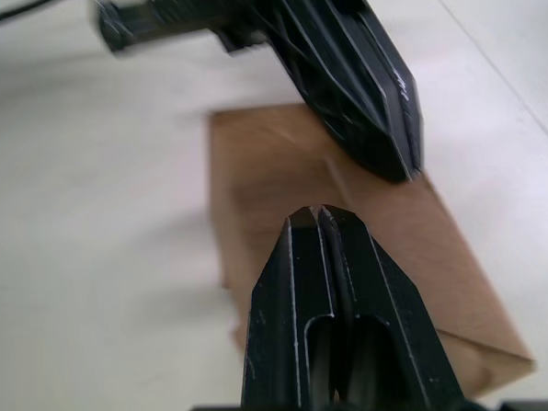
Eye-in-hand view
How far do you reckon the point at column 283, row 180 is from the point at column 432, row 251?
(A) 33 millimeters
(B) 81 millimeters
(C) 52 millimeters

(C) 52 millimeters

Using depth, how far is the point at column 222, row 13 from the point at column 186, row 284?
(A) 100 millimeters
(B) 408 millimeters
(C) 203 millimeters
(D) 50 millimeters

(A) 100 millimeters

Which one is closer up, the point at column 366, row 284 or the point at column 222, row 13?
(A) the point at column 366, row 284
(B) the point at column 222, row 13

(A) the point at column 366, row 284

Please compare the point at column 391, row 87 and the point at column 186, row 284 and say which is nearer to the camera.
(A) the point at column 186, row 284
(B) the point at column 391, row 87

(B) the point at column 391, row 87

